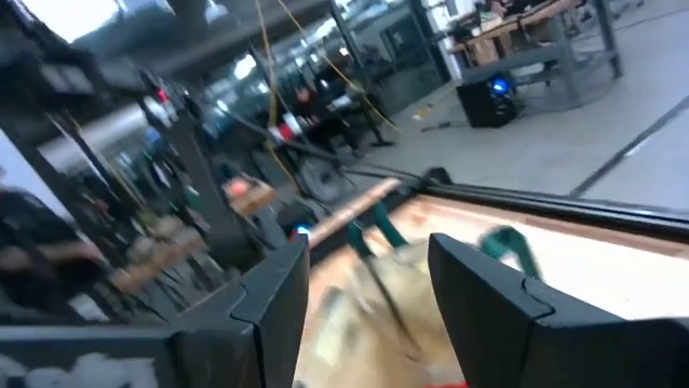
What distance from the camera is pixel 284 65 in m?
4.779

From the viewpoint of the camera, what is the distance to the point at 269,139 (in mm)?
4401

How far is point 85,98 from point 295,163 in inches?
162.33

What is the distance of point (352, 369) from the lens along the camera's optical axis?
0.262 meters

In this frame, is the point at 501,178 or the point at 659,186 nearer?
the point at 659,186

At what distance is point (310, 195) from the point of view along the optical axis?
3593mm

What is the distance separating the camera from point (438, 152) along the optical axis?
3647 millimetres

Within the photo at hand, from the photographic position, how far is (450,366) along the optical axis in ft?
1.050

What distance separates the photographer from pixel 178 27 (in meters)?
4.295

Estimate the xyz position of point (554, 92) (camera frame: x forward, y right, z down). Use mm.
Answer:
(3260, 1958, -945)

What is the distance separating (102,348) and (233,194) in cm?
194.8

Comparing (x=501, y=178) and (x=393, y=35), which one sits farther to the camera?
(x=393, y=35)

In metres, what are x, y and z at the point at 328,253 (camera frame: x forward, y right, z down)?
(0.690, -0.031, 0.116)

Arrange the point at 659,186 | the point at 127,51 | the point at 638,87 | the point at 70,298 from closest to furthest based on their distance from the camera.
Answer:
the point at 70,298
the point at 659,186
the point at 638,87
the point at 127,51

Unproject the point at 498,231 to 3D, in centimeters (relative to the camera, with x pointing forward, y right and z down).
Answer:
(25.4, 11.1, 2.7)

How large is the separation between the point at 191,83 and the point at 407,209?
4493 millimetres

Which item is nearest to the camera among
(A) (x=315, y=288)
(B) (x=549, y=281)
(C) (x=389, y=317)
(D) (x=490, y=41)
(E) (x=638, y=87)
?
(C) (x=389, y=317)

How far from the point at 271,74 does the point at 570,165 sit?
376.1 cm

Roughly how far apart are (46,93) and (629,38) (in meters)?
5.182

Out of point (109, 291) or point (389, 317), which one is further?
point (109, 291)

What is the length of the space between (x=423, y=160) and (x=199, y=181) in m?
3.211

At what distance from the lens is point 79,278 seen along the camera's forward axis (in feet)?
5.167

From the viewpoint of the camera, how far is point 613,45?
311.1 cm
